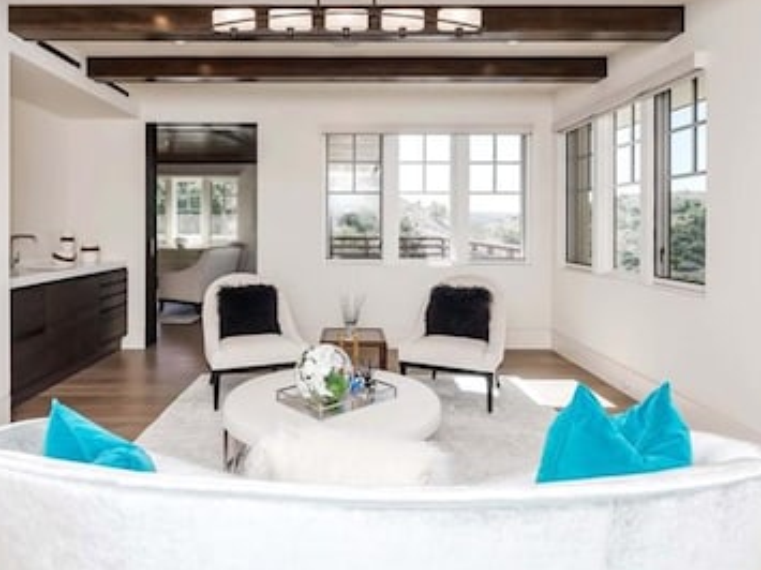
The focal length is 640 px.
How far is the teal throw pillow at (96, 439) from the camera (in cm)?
159.3
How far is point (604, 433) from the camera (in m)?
1.629
